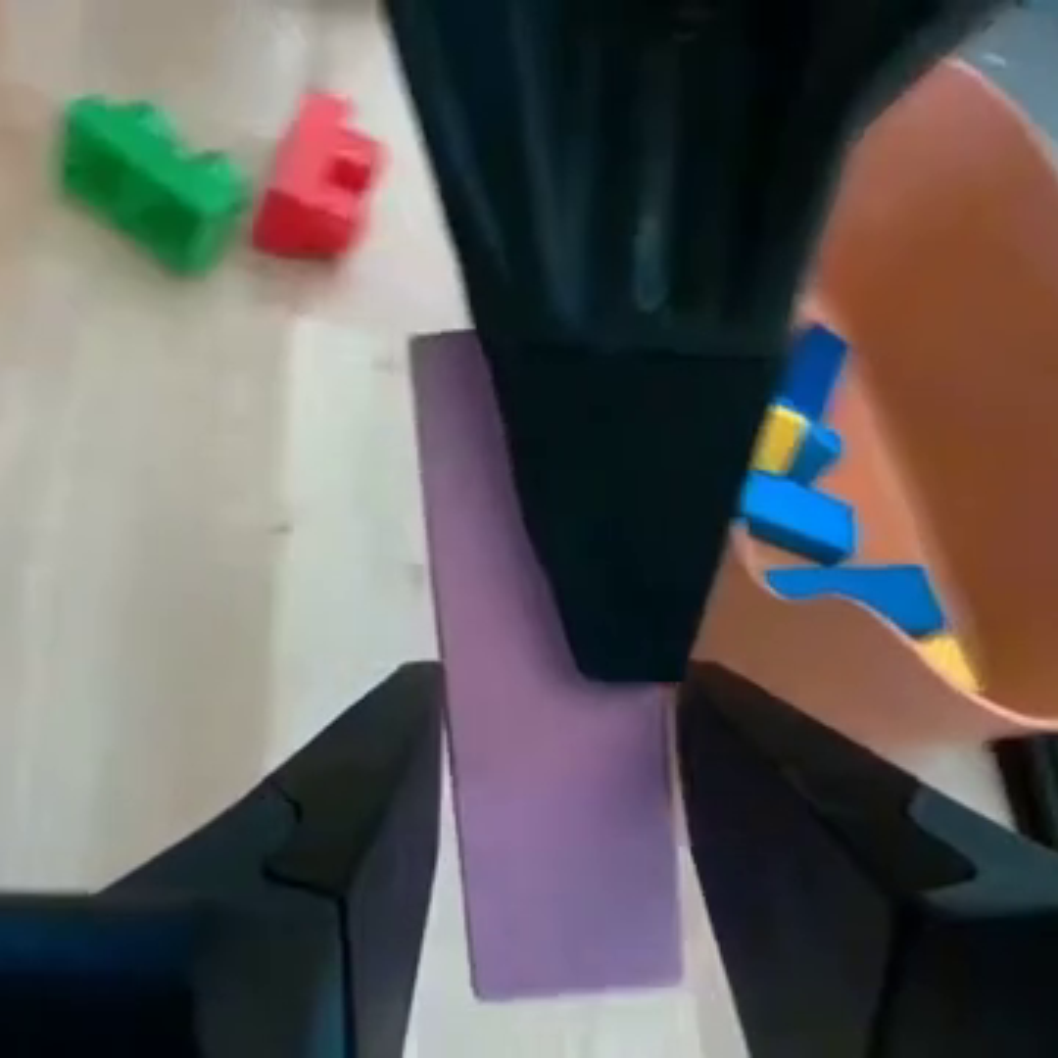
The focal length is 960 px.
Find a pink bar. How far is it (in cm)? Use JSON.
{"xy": [559, 736], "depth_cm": 10.1}
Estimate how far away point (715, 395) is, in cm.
9.1
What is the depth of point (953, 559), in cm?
41.5
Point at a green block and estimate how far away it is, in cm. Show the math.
Position in the image: (160, 189)
Endpoints: (112, 225), (178, 135)
Apparent size = sqrt((178 - 112)^2 + (225 - 135)^2) = 112 px
Real size: about 4.1 cm
Distance = focal length * real size / apparent size = 960 * 4.1 / 112 = 35.1 cm
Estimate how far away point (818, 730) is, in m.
0.09
